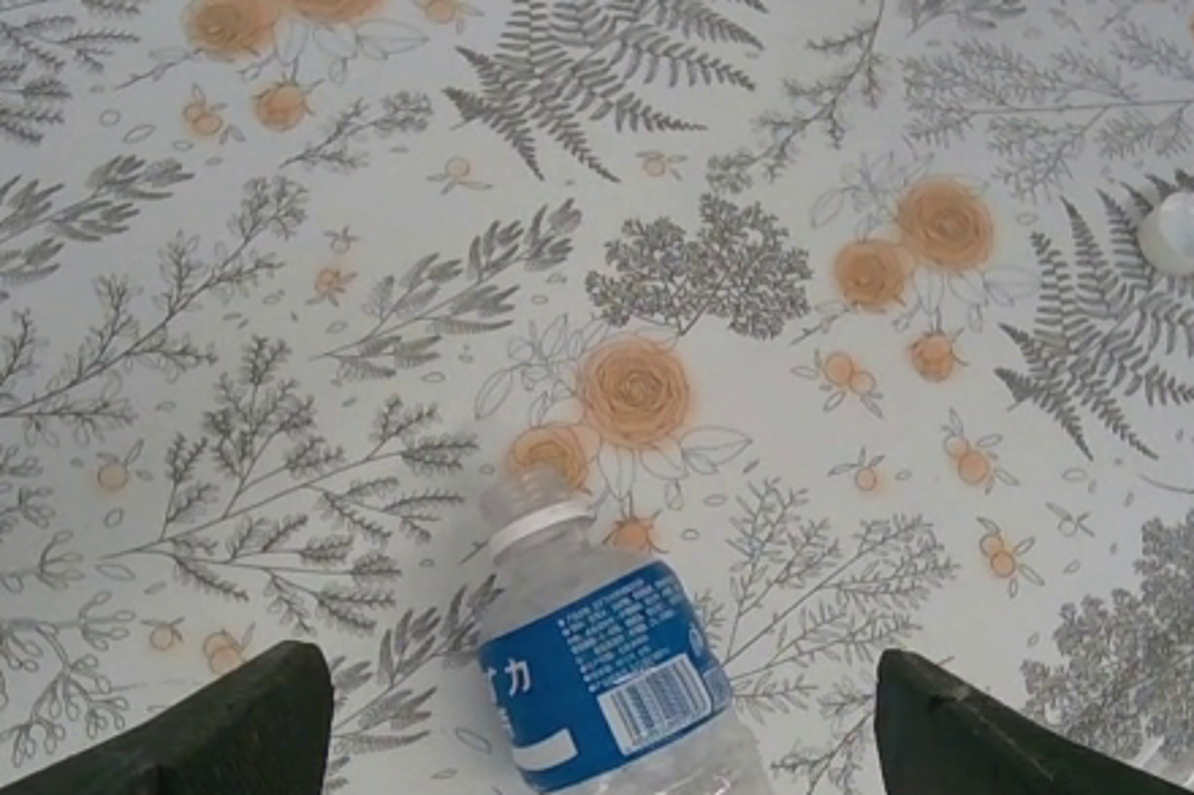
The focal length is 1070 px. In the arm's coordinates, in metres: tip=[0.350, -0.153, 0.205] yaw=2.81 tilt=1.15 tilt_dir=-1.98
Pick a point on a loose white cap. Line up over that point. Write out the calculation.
Loose white cap: at (1184, 231)
Where the gripper would land: (512, 751)
Offset right in the image ≈ 0.263 m
Offset up in the image ≈ 0.207 m
Image right, in the arm's axes = (cos(yaw), sin(yaw)) = (cos(2.81), sin(2.81)) = (-0.946, 0.326)
Image up, in the arm's axes = (-sin(yaw), cos(yaw)) = (-0.326, -0.946)
Move = offset right × image right + offset up × image up = 0.263 × (-0.946, 0.326) + 0.207 × (-0.326, -0.946) = (-0.316, -0.110) m
New position = tip + move = (0.350, -0.153) + (-0.316, -0.110) = (0.034, -0.263) m
Distance to move = √((-0.316)² + (-0.110)²) = 0.335 m
Lined up already (within 0.02 m)? 0.335 ≥ 0.02, so no
